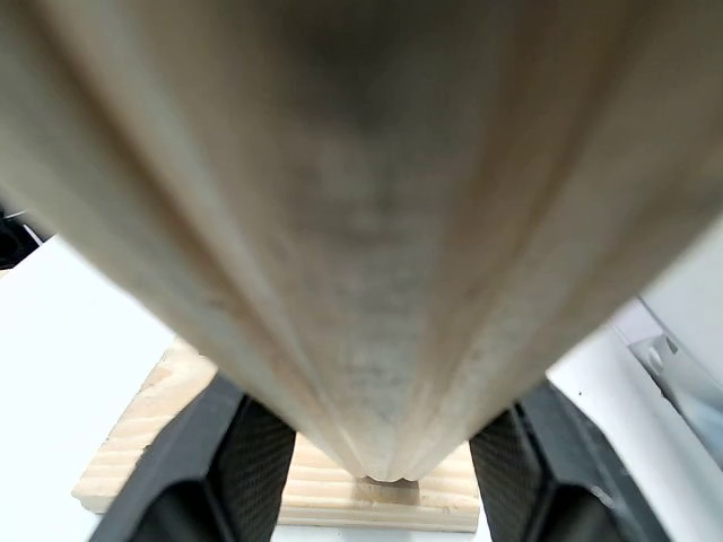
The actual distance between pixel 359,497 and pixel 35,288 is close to 45 cm.
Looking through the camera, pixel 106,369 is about 29 cm away.
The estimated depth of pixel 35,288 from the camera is 38 cm.
